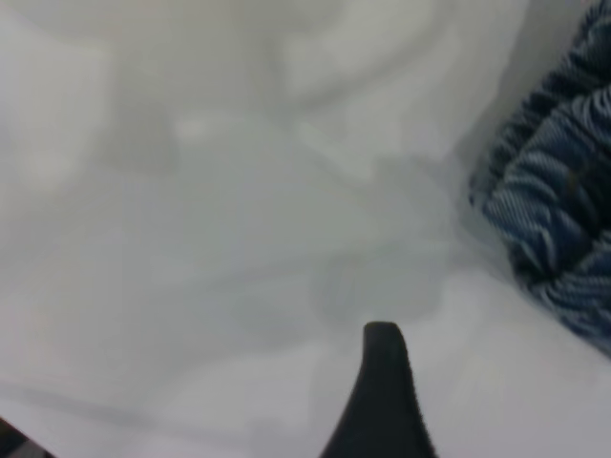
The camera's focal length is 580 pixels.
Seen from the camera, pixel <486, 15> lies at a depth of 17.8 cm.
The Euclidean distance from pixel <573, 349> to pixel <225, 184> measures 14.2 cm.
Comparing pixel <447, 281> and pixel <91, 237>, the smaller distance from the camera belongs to pixel <91, 237>.
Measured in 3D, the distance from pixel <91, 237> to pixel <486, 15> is 13.4 cm.
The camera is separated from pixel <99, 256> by 16.9 cm.
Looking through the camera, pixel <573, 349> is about 21.7 cm away.
